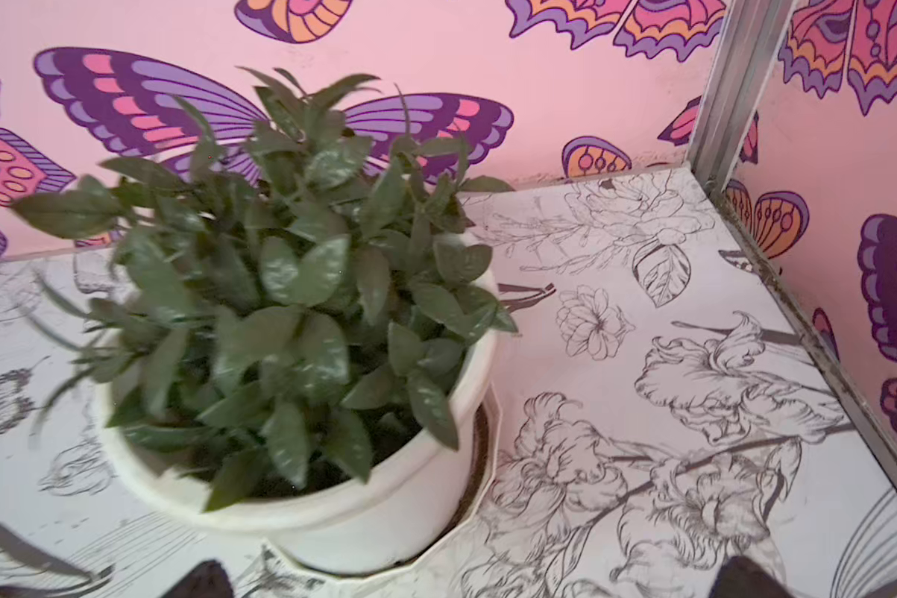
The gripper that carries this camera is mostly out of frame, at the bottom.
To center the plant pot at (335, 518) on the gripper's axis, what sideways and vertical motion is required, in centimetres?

You'd move 5 cm to the left and 5 cm down.

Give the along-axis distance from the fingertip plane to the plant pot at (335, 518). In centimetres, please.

6 cm ahead.

